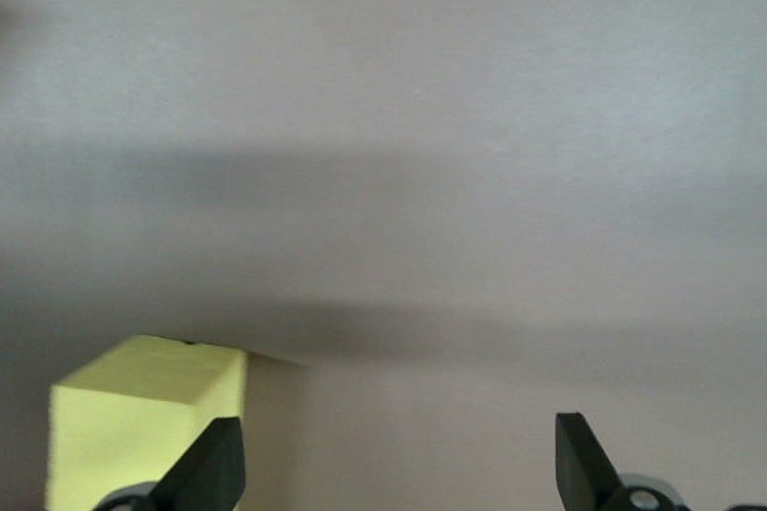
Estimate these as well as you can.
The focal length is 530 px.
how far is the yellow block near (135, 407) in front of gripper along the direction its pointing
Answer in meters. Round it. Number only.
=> 0.05
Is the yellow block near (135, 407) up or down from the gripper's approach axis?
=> down
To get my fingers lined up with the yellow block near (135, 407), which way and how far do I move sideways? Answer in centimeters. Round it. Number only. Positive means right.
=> -11
